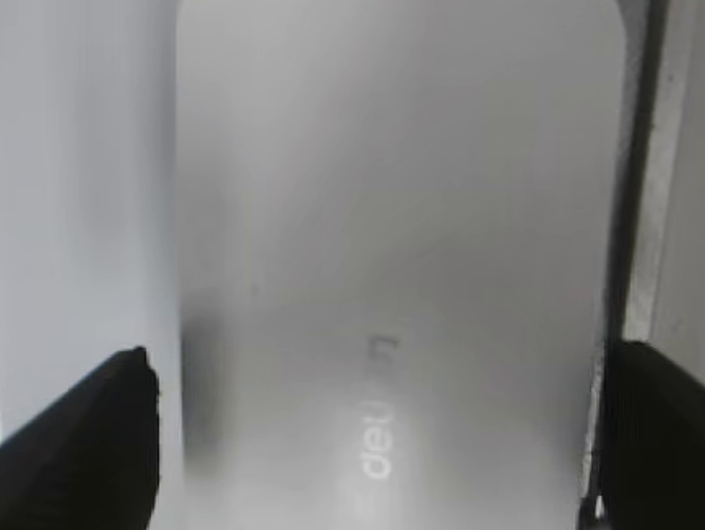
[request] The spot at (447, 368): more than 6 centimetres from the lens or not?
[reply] Yes
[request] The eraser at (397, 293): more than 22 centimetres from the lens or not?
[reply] No
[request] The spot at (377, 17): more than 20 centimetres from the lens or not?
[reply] No
